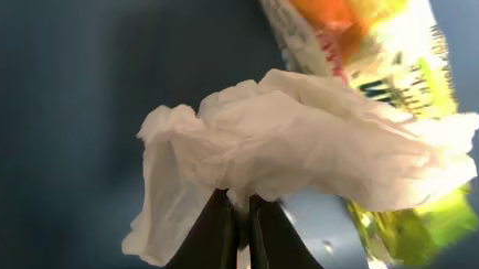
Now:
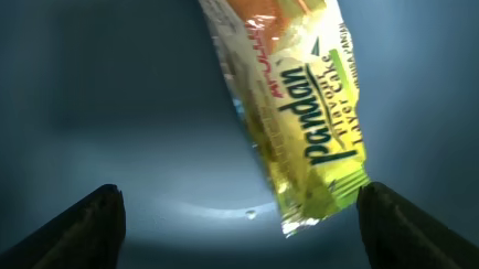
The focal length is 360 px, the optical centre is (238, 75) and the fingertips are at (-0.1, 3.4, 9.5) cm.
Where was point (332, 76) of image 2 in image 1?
[422, 88]
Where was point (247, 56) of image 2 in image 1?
[320, 69]
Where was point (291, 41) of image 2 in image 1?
[370, 50]
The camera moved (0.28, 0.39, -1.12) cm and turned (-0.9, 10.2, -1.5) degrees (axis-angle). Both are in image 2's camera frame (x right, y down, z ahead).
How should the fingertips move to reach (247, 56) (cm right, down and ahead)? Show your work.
Match in image 1: (320, 69)
Lens distortion: small
Corrected for the turn = (320, 69) rotated by (0.9, -10.2, 1.5) degrees = (255, 65)
Shift in y = 65 - 56 = 9 px, too small to triangulate
Estimated depth ≈ 12.4 cm
Right of the camera = (x - centre x) · depth / focal length = (247 - 238) · 12.4 / 360 = 0.3 cm
Down from the camera = (y - centre y) · depth / focal length = (56 - 75) · 12.4 / 360 = -0.7 cm
From the fingertips = (right, down, depth) - fingertips = (0.3, -0.7, 12.4) - (-0.1, 3.4, 9.5) = (0.4, -4.1, 2.9) cm
Between the fingers? no
